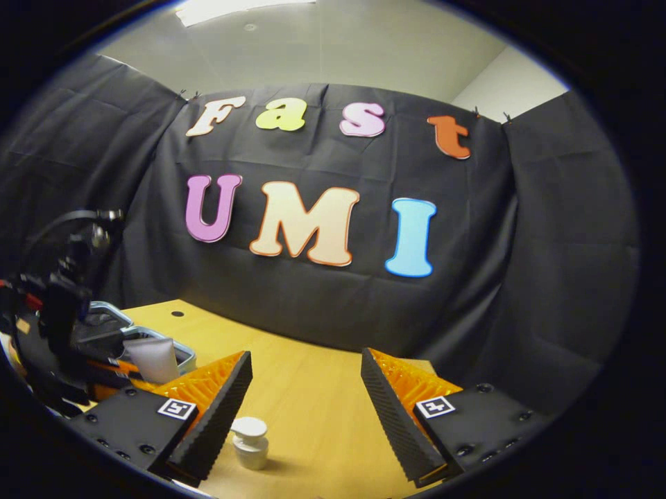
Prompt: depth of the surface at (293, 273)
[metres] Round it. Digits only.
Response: 0.77

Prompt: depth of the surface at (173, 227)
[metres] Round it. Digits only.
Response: 0.79

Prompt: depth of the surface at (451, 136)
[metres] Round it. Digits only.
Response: 0.77

